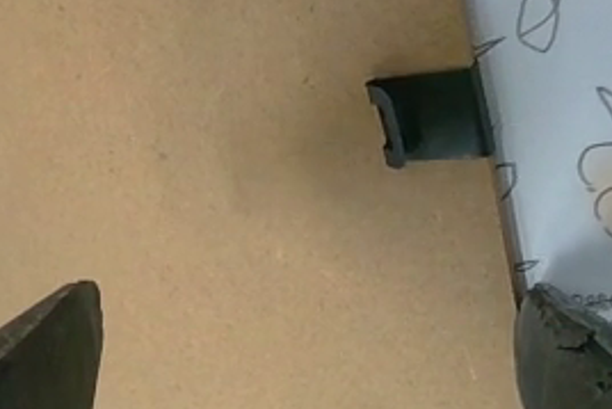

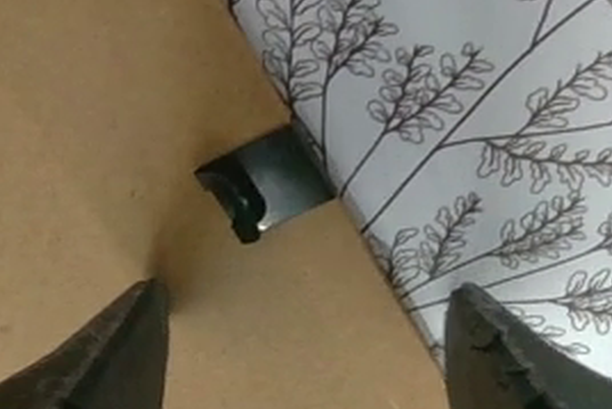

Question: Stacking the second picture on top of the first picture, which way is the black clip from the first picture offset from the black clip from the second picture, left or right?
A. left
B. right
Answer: B. right

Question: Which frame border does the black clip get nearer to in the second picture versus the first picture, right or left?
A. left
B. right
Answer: A. left

